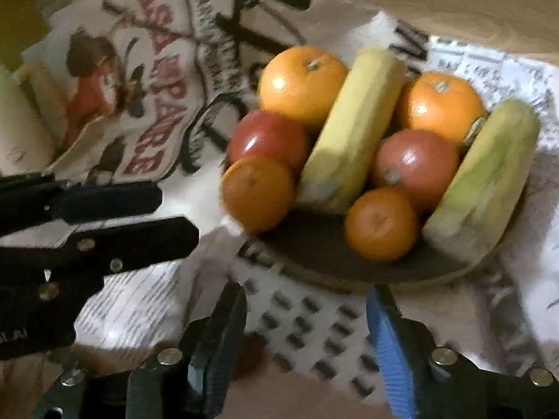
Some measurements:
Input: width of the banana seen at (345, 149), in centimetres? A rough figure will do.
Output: 3
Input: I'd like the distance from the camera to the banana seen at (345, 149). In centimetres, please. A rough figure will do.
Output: 17
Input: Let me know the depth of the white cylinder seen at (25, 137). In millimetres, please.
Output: 282
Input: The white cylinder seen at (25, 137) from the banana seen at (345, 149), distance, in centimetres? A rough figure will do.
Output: 37
